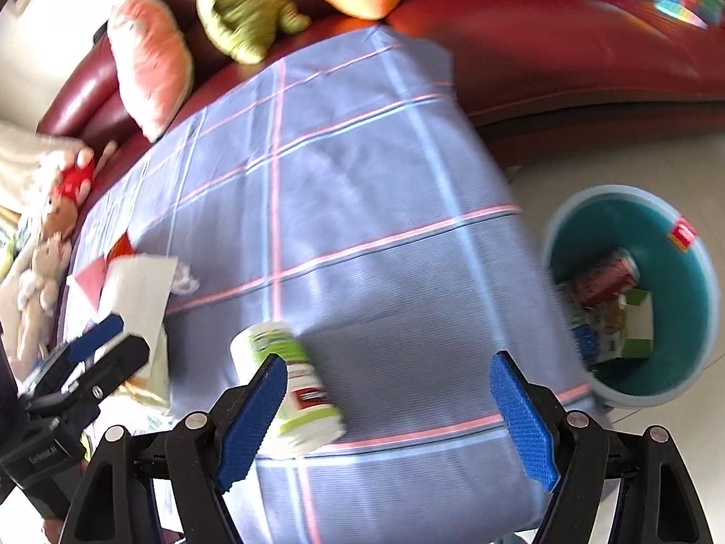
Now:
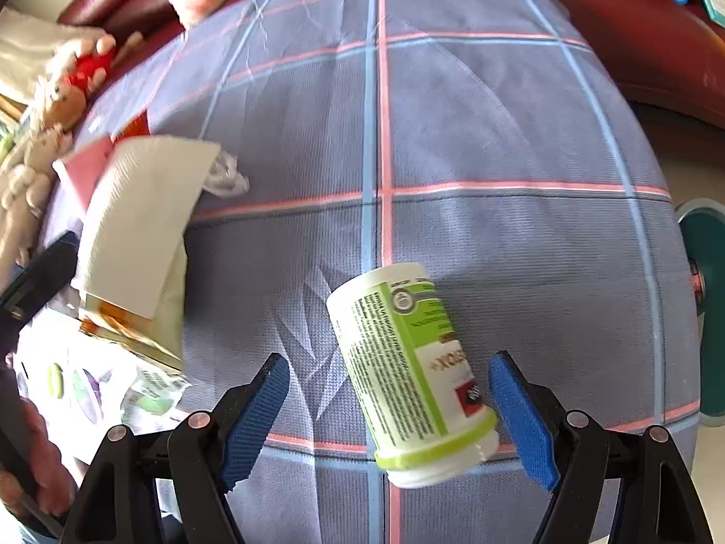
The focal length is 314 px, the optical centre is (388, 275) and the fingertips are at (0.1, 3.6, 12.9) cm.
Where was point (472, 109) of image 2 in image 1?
[329, 196]
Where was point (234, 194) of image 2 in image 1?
[190, 292]
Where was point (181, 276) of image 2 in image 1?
[164, 349]
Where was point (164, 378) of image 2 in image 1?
[160, 419]
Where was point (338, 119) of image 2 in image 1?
[247, 226]
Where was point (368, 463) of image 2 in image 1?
[287, 461]
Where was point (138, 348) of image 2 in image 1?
[142, 399]
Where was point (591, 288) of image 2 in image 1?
[422, 312]
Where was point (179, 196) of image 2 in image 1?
[156, 297]
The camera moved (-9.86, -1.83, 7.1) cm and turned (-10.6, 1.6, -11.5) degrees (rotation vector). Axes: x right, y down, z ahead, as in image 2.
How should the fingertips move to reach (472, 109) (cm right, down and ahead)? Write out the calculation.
Match in image 1: (329, 196)
Lens distortion: too large to triangulate
Estimated depth ≈ 18.9 cm
Right of the camera ≈ 5.8 cm
Down from the camera ≈ -11.5 cm
Offset = (right, down, depth) - fingertips = (5.8, -11.5, 18.9) - (0.1, 3.6, 12.9) = (5.7, -15.1, 6.0) cm
If I closed now, would that point be between the fingertips? no
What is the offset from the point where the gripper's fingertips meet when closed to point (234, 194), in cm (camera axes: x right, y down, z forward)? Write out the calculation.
Match in image 1: (190, 292)
Lens distortion: too large to triangulate
Estimated depth ≈ 20.1 cm
Right of the camera ≈ -11.1 cm
Down from the camera ≈ -5.9 cm
Offset = (right, down, depth) - fingertips = (-11.1, -5.9, 20.1) - (0.1, 3.6, 12.9) = (-11.2, -9.5, 7.2) cm
If I closed now, would that point be between the fingertips? no
